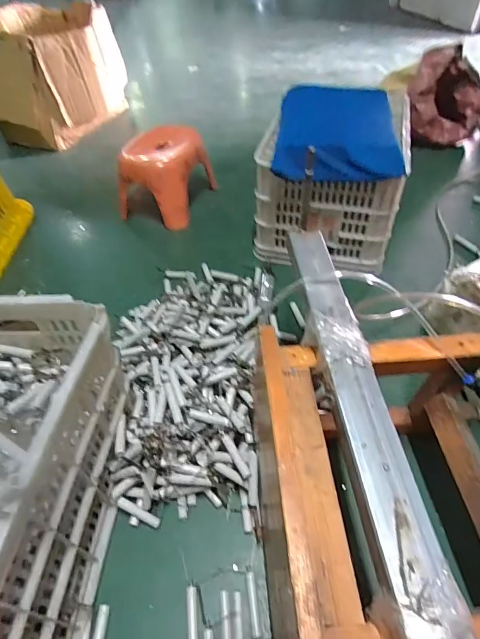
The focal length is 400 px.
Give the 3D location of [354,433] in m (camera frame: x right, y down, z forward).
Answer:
(0.126, 0.126, 0.436)

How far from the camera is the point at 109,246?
1210 mm

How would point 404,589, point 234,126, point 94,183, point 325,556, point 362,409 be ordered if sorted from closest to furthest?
1. point 404,589
2. point 325,556
3. point 362,409
4. point 94,183
5. point 234,126

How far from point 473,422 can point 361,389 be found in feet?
1.413

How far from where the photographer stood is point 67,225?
1257 millimetres

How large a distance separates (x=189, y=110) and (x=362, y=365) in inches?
77.35

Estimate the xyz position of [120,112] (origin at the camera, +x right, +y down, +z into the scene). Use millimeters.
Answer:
(-556, -964, 1839)

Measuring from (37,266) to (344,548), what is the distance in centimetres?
107.2

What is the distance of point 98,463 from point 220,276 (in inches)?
22.27

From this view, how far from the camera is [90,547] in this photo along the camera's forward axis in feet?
2.022

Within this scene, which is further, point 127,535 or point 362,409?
point 127,535

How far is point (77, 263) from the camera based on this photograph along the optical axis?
3.782 ft

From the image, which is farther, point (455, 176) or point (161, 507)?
point (455, 176)

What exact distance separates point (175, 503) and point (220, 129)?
1760 mm

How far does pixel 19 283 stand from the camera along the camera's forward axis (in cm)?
107.2

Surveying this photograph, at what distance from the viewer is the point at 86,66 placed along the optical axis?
5.007ft

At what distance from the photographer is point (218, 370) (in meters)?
0.798

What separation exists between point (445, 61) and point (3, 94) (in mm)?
1647

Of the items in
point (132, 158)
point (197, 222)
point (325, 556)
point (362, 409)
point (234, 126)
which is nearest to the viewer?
point (325, 556)

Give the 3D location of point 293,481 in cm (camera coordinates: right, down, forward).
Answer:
(5.6, 16.8, 41.2)

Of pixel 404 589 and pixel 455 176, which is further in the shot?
pixel 455 176

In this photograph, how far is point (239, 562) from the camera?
2.016ft

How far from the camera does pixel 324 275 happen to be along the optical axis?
60.8cm
